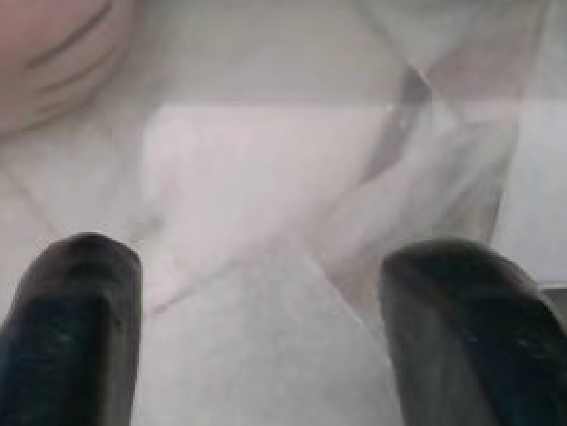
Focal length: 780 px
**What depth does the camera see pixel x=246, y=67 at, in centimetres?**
It's about 65.2 cm away.

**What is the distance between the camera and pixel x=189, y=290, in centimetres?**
It's about 62.8 cm away.

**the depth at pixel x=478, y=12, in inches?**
Its depth is about 26.2 in.

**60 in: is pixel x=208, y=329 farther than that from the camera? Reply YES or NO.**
NO

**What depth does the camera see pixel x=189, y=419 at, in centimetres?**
61.8 cm or so.

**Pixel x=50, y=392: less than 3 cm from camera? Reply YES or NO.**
NO

